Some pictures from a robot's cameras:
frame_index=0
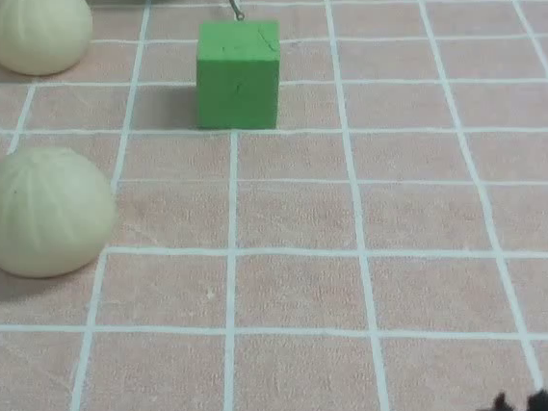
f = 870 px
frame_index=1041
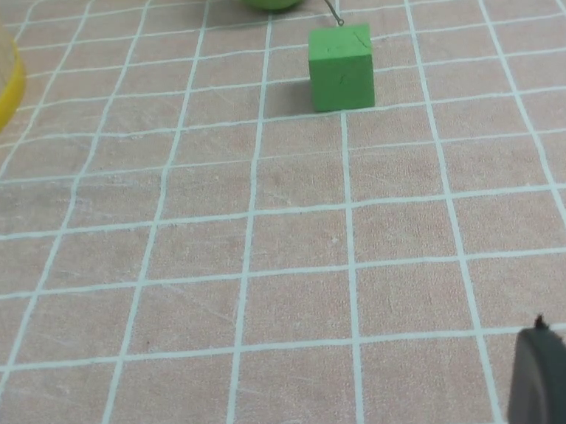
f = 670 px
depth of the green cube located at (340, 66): 0.38m
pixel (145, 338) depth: 0.30m
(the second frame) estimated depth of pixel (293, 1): 0.49m
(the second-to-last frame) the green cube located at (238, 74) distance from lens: 0.39m
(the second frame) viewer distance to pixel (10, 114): 0.45m
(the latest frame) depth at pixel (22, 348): 0.30m
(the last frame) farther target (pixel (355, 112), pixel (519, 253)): pixel (355, 112)
